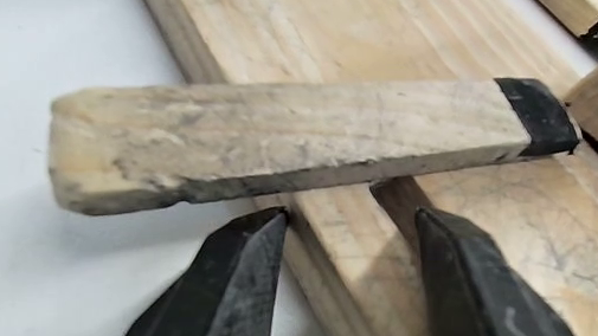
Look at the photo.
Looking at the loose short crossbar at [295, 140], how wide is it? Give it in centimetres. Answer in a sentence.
It's about 2.9 centimeters across.
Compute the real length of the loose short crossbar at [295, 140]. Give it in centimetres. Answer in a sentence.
It comes to about 15.0 centimeters.
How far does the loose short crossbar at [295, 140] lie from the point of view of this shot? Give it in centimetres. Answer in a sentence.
I'd say 9.3 centimeters.
